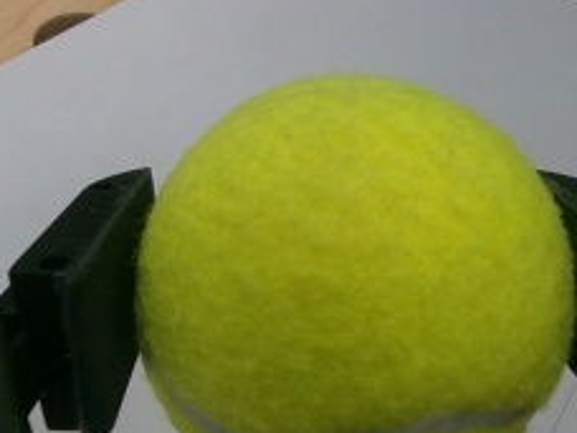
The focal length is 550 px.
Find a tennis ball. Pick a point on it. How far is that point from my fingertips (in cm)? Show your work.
Where the fingertips would meet: pixel (327, 232), depth ≈ 10.8 cm
Tennis ball: pixel (358, 300), depth ≈ 7.0 cm
Forward = object depth − fingertip depth = 7.0 − 10.8 = -3.8 cm
Right of the fingertips ≈ 0.2 cm
Down from the fingertips ≈ 1.0 cm
Straight-line distance = √(forward² + right² + down²) = √((-3.8)² + 0.2² + 1.0²) = 3.9 cm
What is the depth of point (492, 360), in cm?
7.3
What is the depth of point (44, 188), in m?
0.237
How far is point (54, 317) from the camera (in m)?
0.076
